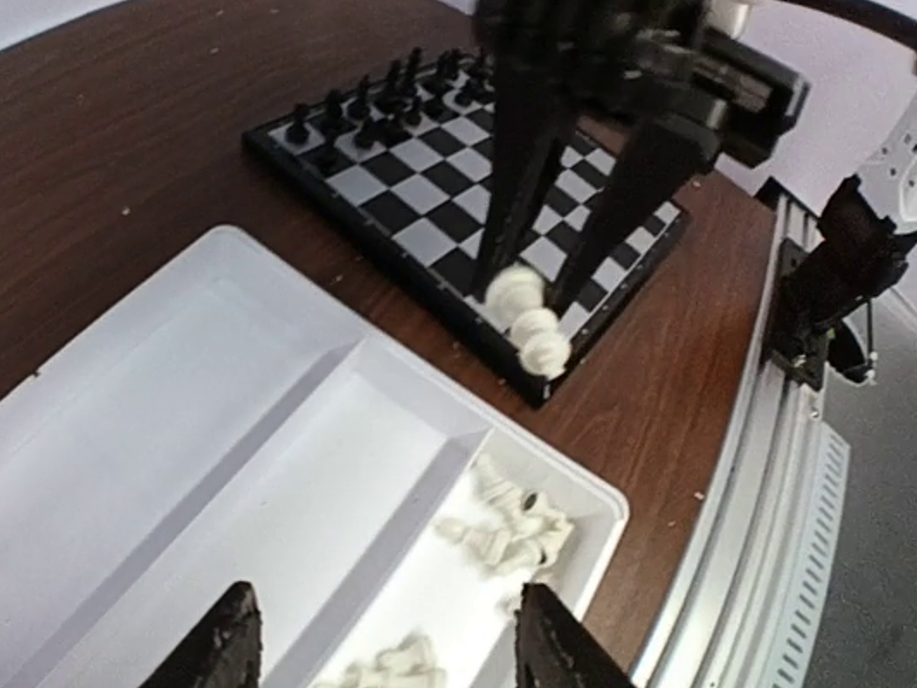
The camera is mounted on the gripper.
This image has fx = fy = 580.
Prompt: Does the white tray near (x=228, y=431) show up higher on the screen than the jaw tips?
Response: Yes.

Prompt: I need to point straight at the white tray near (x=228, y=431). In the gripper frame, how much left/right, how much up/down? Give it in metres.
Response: Move the gripper 0.082 metres to the left and 0.086 metres down.

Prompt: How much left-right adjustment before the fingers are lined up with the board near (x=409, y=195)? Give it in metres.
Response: 0.013 metres to the right.

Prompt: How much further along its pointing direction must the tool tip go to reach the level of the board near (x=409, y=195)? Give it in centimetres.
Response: Around 33.5 centimetres forward.

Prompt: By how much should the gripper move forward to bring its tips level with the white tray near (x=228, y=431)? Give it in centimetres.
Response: It's 17.0 centimetres.

